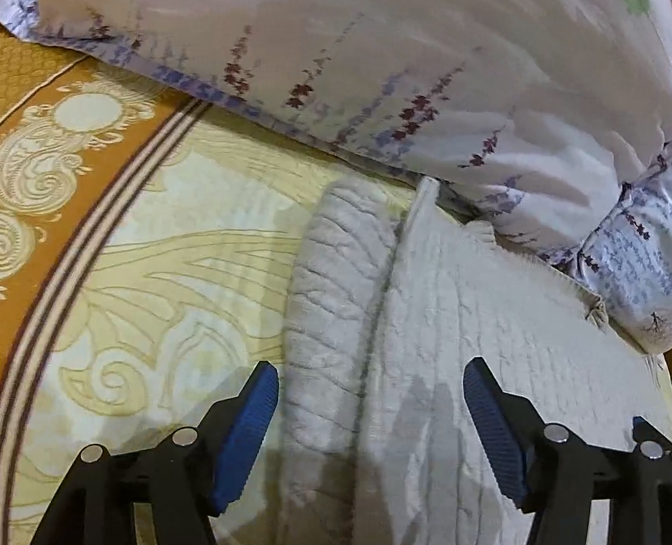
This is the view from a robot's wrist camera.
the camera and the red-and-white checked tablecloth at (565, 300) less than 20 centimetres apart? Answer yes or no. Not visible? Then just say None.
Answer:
None
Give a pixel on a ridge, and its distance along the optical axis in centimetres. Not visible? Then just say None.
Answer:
(341, 295), 13 centimetres
